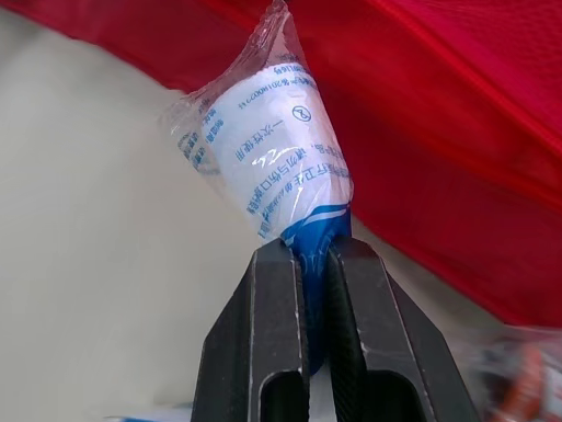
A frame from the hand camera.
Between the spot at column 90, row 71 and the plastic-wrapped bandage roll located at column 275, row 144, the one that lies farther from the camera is the spot at column 90, row 71.
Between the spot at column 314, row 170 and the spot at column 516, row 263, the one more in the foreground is the spot at column 314, row 170.
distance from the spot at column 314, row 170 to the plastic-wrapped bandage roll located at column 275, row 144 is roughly 0.011 meters
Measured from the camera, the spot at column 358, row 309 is 0.066 meters away.
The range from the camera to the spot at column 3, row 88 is 0.182 meters.
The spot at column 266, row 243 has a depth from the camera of 0.090 meters.
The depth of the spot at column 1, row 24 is 0.194 meters.
